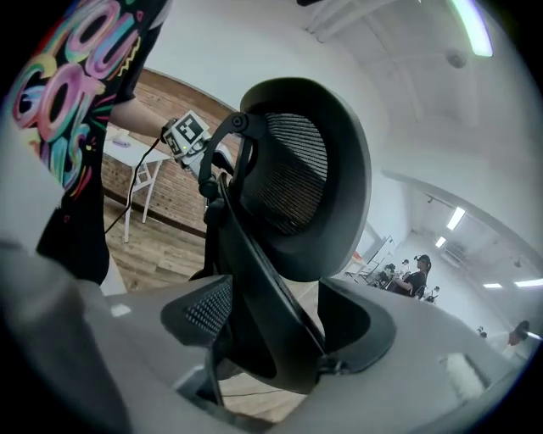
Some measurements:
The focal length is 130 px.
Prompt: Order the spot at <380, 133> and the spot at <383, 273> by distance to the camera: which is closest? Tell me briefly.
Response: Looks like the spot at <380, 133>.

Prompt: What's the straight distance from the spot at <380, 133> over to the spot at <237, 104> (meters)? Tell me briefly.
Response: Looks like 1.96 m.

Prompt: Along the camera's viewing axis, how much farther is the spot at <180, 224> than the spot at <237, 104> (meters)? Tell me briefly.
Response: Roughly 0.35 m.

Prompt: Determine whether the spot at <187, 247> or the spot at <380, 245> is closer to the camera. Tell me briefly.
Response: The spot at <187, 247> is closer to the camera.

